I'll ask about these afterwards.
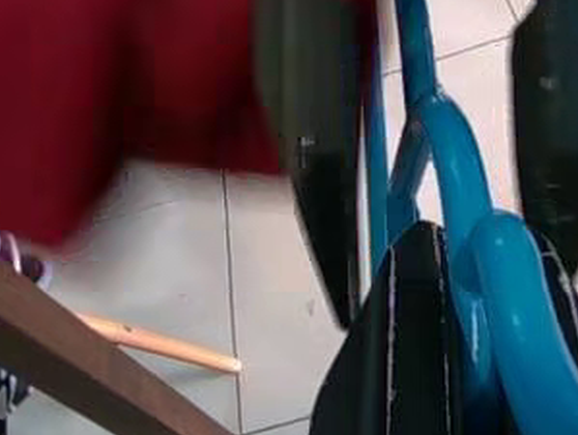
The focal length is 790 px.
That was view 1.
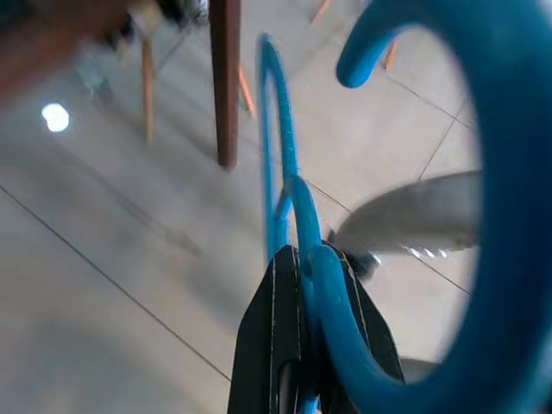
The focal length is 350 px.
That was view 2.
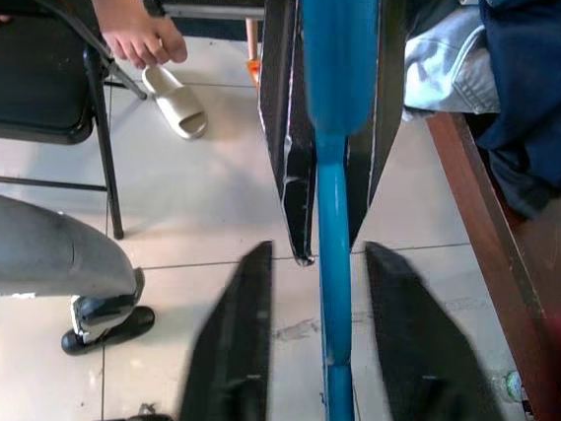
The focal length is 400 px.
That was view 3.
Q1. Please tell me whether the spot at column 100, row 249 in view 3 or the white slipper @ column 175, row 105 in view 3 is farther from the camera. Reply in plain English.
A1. The more distant is the white slipper @ column 175, row 105 in view 3.

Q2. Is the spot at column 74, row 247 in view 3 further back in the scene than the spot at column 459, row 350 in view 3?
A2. yes

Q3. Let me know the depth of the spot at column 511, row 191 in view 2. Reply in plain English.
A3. Estimated at 1.7 inches.

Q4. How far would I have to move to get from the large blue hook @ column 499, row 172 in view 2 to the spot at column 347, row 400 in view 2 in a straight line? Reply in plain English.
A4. Around 1.8 inches, point to point.

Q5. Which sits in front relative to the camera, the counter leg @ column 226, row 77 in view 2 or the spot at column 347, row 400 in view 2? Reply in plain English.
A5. Closer: the spot at column 347, row 400 in view 2

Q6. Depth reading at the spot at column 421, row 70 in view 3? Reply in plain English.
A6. Looks like 13.4 inches.

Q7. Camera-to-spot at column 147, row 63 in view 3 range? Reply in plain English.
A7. Looks like 21.3 inches.

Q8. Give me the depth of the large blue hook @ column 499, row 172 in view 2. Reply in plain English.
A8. About 1.8 inches.

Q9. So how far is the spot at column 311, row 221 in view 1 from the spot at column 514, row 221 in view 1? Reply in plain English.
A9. Somewhere around 2.5 inches.

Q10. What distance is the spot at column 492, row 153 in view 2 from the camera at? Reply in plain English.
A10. Around 1.8 inches.

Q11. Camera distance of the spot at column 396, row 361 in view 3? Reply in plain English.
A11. Somewhere near 3.1 inches.

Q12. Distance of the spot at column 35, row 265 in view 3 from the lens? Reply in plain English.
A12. 14.9 inches or so.

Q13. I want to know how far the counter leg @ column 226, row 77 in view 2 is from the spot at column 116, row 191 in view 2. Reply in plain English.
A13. About 17.1 inches, straight-line.

